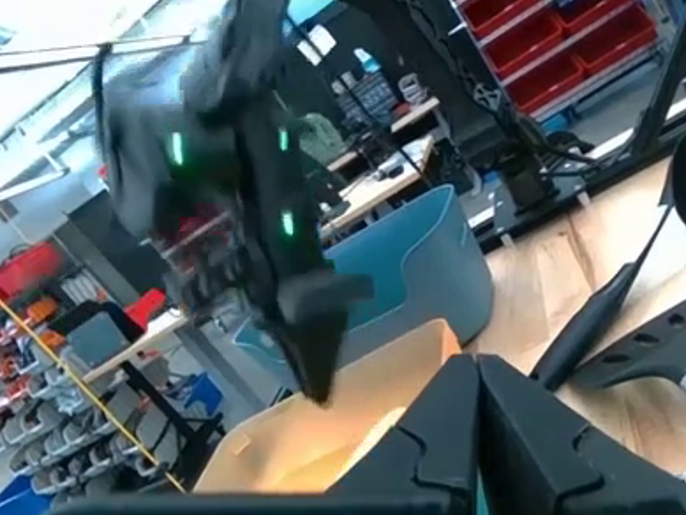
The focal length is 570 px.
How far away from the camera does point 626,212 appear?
1.994 feet

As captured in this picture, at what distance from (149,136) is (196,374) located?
144.26 inches

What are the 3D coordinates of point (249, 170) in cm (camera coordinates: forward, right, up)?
(40.4, -6.1, 5.9)

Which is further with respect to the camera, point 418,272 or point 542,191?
point 542,191

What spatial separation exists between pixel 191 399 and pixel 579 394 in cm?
352.8

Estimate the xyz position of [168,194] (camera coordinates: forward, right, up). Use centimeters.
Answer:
(37.2, -10.5, 3.8)

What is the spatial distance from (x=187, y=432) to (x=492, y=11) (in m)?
3.385

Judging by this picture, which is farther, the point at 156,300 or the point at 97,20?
the point at 97,20

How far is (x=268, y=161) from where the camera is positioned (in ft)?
1.339

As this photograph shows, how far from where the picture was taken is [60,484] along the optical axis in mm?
3497

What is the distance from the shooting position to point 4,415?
11.550 ft

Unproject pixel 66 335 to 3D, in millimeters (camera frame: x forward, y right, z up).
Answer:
(2854, -1279, -373)

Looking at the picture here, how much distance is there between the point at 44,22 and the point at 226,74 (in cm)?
493.9

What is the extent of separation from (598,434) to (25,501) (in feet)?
14.116

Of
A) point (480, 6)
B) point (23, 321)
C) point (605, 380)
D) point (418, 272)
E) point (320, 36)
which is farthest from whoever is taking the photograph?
point (320, 36)

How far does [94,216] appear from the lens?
19.084ft

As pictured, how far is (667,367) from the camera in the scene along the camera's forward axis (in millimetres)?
311

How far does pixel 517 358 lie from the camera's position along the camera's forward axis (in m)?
0.495

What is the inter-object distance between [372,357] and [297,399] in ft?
0.311

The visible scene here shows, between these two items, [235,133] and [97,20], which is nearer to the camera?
[235,133]

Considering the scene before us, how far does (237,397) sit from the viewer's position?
338.7 centimetres

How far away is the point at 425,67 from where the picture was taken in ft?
2.110

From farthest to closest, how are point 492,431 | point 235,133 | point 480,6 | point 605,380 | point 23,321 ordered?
point 480,6, point 23,321, point 235,133, point 605,380, point 492,431
